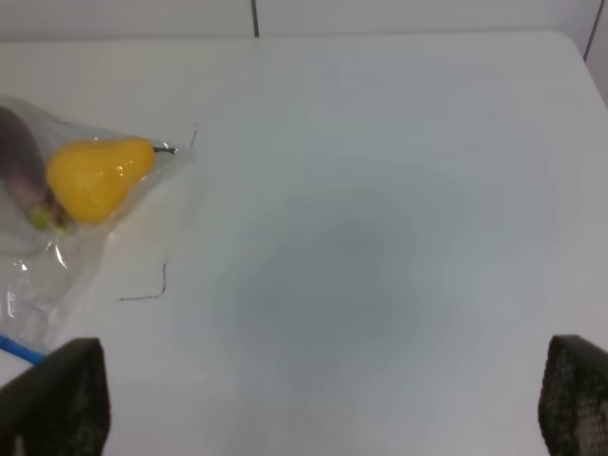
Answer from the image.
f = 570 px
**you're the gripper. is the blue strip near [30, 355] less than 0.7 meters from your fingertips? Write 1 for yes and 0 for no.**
1

